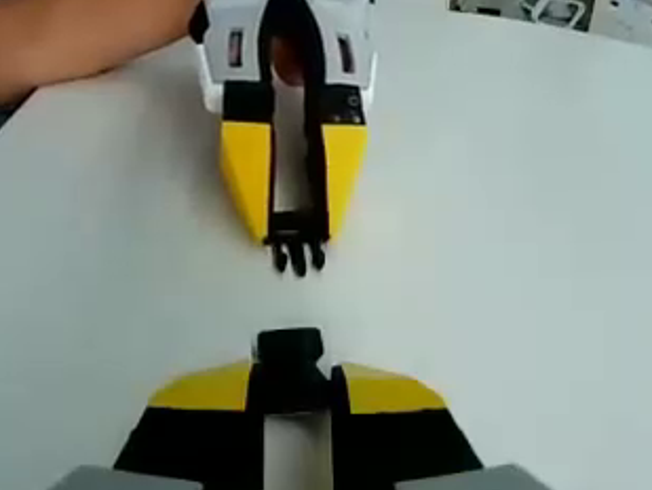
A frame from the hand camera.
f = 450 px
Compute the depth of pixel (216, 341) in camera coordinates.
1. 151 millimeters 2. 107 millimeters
1
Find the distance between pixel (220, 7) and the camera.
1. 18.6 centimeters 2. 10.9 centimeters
1
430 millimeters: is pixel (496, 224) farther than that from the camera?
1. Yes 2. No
2
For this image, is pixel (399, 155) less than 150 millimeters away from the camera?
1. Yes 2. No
2
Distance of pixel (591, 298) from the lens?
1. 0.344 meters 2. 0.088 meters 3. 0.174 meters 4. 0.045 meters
3
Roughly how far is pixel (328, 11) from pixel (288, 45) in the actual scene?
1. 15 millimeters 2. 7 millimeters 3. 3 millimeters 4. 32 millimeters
4
